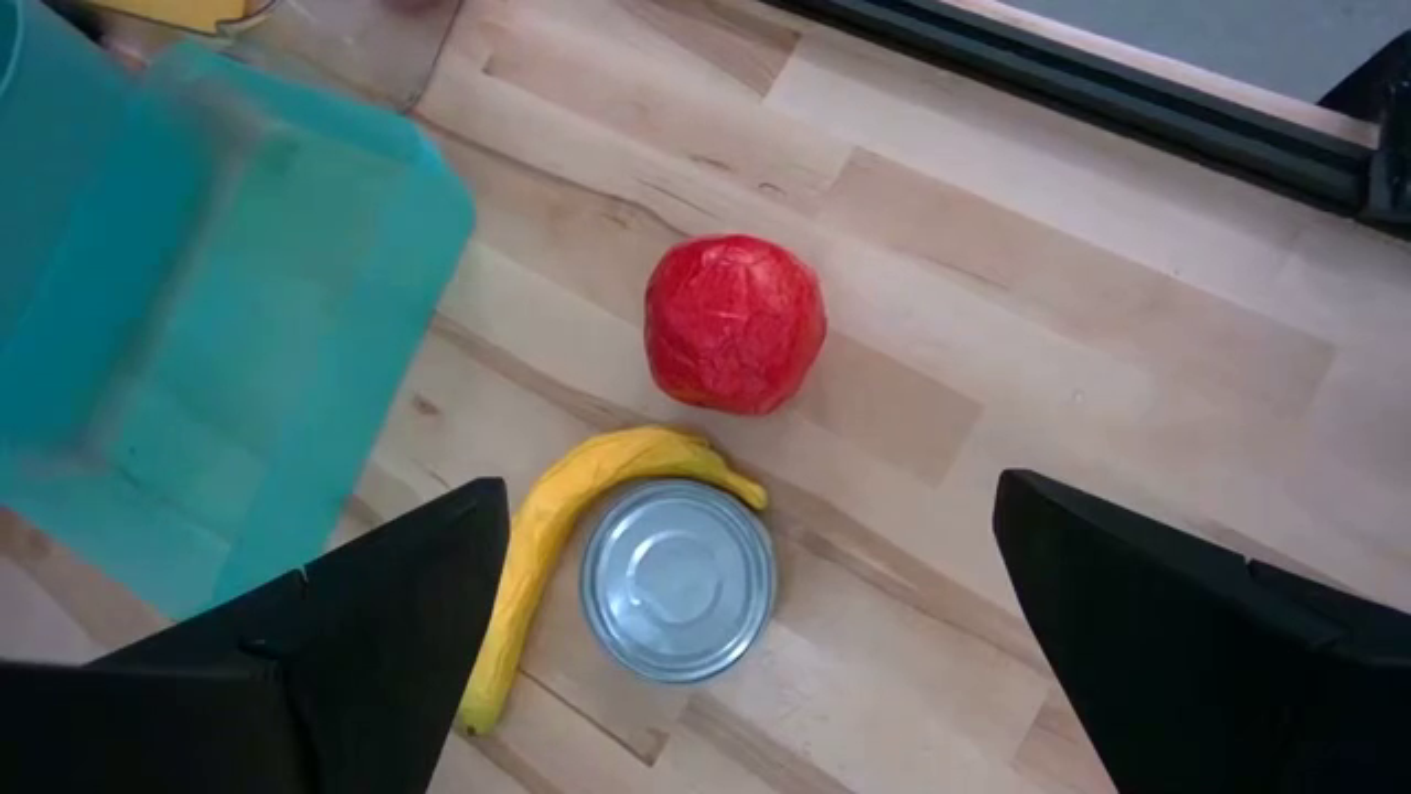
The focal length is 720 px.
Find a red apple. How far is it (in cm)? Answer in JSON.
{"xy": [735, 325], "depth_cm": 27.6}
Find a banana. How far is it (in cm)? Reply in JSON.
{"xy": [532, 532], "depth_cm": 32.3}
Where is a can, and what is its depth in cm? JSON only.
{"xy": [677, 578], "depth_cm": 31.1}
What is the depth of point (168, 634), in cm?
6.2
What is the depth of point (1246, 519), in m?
0.290
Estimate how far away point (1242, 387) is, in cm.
29.9
